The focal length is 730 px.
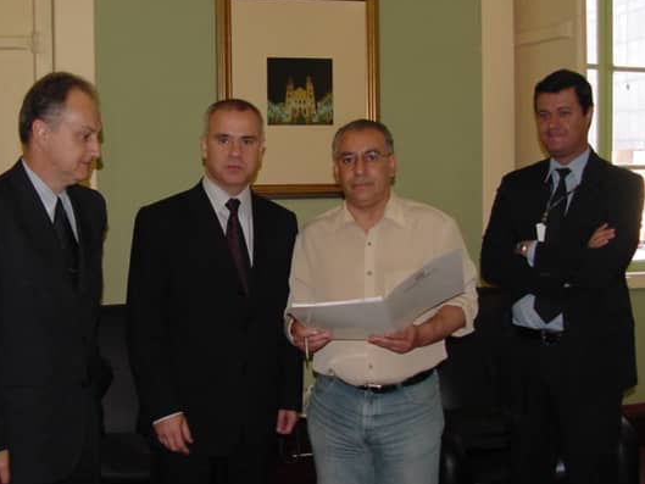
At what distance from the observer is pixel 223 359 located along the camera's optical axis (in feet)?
6.62

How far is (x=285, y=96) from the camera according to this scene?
3329mm

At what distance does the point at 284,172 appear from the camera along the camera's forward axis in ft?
11.0

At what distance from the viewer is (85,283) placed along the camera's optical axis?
1.91 metres

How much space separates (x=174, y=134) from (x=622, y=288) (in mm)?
1933

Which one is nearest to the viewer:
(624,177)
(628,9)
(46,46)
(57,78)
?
(57,78)

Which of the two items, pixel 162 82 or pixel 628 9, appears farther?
pixel 628 9

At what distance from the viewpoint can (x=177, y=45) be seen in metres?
3.21

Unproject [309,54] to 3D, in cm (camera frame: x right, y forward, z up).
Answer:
(-6, 335, 85)

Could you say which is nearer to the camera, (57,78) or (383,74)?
(57,78)

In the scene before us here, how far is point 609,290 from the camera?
231 cm

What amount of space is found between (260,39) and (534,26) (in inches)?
50.5

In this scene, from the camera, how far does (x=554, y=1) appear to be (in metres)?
3.33

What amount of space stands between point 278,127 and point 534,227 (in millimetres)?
1372

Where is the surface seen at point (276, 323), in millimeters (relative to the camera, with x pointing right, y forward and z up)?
(-135, 2128, -237)

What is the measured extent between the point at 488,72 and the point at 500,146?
36cm

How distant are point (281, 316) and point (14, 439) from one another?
785 mm

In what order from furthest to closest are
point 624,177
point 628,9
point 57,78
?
point 628,9, point 624,177, point 57,78

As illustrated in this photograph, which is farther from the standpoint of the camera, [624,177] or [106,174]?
[106,174]

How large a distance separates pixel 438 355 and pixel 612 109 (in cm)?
281

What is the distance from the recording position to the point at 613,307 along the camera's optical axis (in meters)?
2.30

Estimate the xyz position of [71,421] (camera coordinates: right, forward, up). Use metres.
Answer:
(-0.62, 1.80, -0.44)

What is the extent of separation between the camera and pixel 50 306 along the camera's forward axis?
175cm
